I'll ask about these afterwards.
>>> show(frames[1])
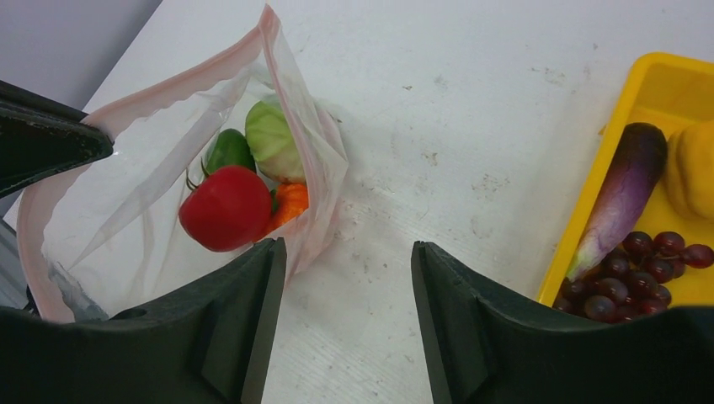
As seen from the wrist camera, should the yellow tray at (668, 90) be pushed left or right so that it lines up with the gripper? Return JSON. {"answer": "left"}
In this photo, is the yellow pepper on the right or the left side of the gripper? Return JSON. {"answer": "right"}
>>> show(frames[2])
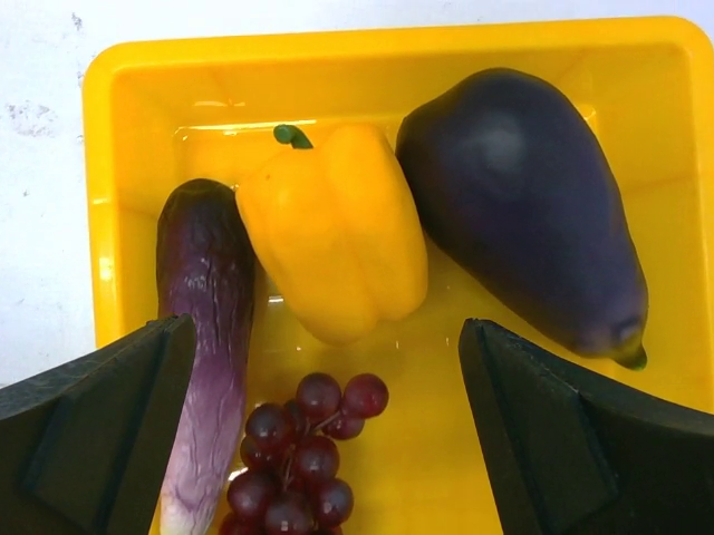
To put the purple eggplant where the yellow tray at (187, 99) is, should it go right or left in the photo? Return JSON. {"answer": "left"}
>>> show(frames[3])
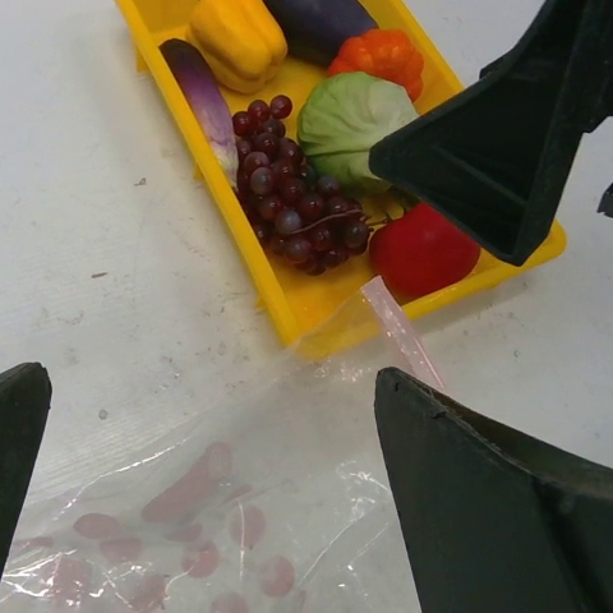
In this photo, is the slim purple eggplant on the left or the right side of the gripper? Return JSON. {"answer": "left"}
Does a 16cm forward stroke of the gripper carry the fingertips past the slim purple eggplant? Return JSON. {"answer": false}
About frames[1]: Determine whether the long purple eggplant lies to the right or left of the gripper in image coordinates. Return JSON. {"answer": "right"}
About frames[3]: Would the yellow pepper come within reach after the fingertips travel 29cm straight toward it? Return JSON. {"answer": false}
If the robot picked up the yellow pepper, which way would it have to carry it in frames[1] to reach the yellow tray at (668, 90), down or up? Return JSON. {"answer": "up"}
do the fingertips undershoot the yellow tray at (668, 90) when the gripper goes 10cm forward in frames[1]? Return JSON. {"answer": true}
